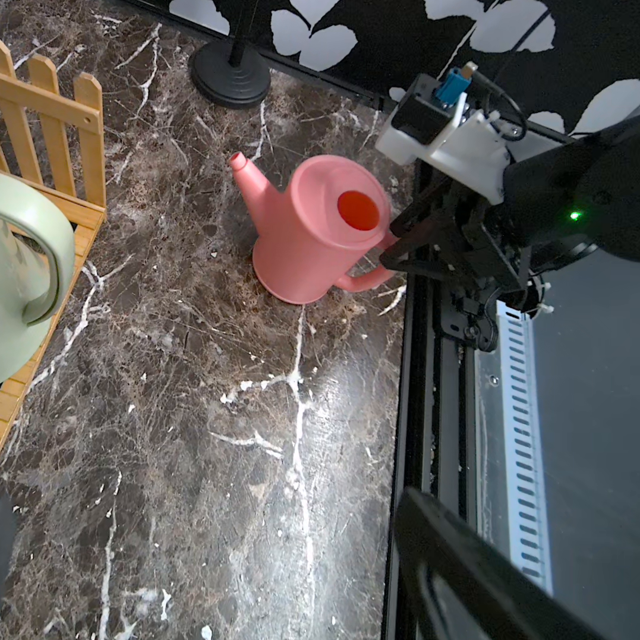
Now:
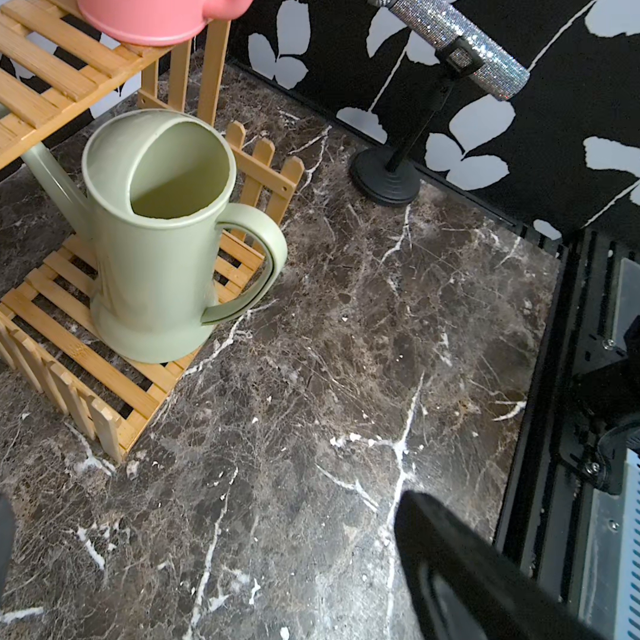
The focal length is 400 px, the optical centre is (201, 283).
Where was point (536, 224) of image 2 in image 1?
[392, 92]
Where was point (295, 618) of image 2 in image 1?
[215, 611]
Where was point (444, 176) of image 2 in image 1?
[296, 59]
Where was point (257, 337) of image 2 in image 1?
[116, 309]
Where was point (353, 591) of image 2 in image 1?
[271, 552]
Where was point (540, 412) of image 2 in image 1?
[420, 291]
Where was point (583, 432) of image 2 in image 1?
[458, 300]
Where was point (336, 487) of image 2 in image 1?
[235, 448]
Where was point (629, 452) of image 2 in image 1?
[498, 303]
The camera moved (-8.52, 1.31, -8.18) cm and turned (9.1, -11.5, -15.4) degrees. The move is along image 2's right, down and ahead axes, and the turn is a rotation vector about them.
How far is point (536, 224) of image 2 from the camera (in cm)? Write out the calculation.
Match in image 1: (392, 92)
Lens distortion: small, but non-square pixels can throw off triangulation
Estimated depth ≈ 69.8 cm
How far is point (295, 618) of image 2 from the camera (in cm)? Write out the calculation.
Match in image 1: (215, 611)
Lens distortion: small, but non-square pixels can throw off triangulation
Estimated depth ≈ 35.4 cm
